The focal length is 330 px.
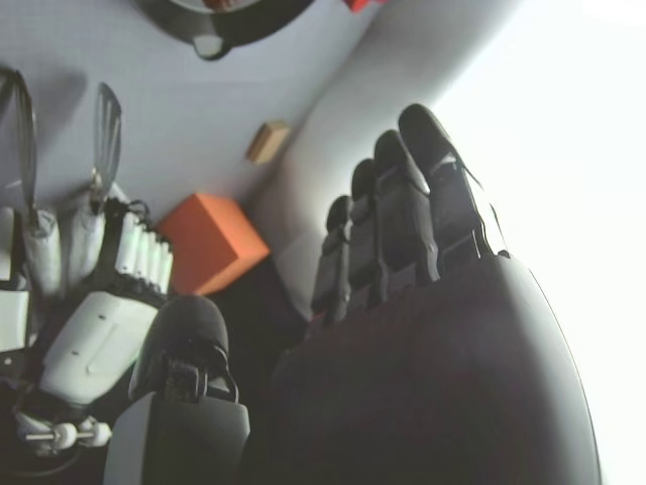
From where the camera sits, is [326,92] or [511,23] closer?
[511,23]

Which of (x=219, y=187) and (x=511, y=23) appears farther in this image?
(x=219, y=187)

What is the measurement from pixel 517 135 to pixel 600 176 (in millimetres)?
97

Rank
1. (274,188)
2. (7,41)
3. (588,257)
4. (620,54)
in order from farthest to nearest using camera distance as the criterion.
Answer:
1. (274,188)
2. (588,257)
3. (620,54)
4. (7,41)

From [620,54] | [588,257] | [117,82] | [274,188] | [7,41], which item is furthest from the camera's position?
[274,188]

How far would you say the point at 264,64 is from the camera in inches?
12.10

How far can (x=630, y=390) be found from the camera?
1.430ft

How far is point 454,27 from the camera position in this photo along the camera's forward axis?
34.7 cm

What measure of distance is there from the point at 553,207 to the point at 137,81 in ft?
1.40

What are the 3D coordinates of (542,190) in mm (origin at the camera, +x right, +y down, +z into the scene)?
(229, -79, 386)

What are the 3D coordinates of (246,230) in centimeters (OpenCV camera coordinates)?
(-15.0, -4.1, 50.5)

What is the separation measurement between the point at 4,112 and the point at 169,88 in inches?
4.15

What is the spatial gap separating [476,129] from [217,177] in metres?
0.33

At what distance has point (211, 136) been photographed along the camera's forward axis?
0.35 m

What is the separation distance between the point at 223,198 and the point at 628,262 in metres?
0.53

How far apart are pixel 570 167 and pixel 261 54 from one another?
34.0cm

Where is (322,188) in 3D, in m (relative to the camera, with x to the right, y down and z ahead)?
(-0.035, -0.107, 0.510)

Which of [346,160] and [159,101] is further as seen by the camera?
[346,160]

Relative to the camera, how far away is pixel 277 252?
61.7 centimetres

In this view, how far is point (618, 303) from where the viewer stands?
0.40 metres

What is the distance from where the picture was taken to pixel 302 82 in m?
0.37

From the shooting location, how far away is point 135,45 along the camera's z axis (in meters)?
0.21

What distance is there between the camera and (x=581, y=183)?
366mm
